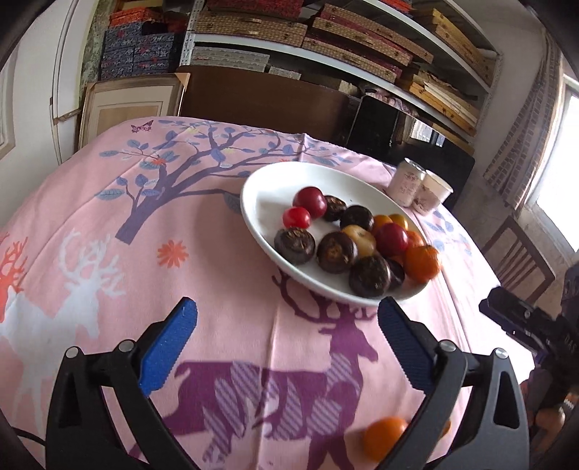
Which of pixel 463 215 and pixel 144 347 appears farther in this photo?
pixel 463 215

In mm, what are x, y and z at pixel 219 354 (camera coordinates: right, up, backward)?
(-49, -84, -141)

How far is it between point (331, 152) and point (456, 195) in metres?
1.282

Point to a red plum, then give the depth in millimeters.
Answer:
[309, 201], 249 millimeters

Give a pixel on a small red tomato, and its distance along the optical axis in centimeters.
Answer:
[297,217], 23.1 centimeters

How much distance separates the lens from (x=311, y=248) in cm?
20.7

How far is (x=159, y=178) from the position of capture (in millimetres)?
269

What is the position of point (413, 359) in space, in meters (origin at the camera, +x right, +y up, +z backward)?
(0.051, -0.049, -0.069)

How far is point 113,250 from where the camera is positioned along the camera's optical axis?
169mm

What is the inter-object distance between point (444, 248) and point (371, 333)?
0.271 meters

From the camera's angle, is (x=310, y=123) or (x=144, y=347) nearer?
(x=144, y=347)

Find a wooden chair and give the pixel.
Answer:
(521, 253)

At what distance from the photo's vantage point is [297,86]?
2.967ft

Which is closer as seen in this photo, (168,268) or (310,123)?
(168,268)

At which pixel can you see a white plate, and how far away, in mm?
(255, 195), 254 mm

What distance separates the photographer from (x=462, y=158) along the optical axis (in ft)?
3.429

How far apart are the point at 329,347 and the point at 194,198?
22.2cm

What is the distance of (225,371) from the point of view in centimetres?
13.3

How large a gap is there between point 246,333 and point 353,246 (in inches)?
4.83

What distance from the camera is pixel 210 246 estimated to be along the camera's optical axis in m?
0.210

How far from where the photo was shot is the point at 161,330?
76mm
